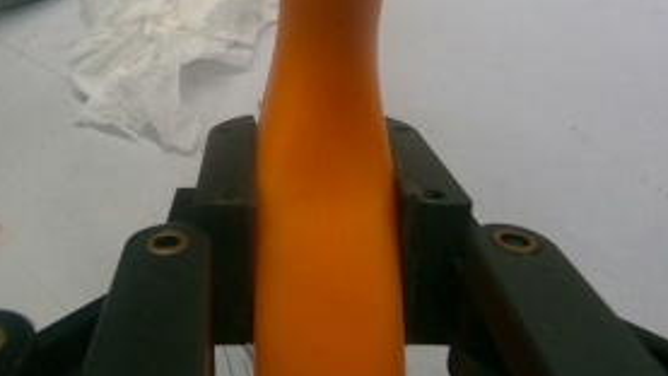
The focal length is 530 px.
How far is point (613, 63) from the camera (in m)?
0.233
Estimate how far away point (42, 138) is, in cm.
29.3
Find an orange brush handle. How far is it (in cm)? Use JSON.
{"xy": [329, 263], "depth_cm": 7.4}
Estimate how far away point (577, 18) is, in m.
0.256
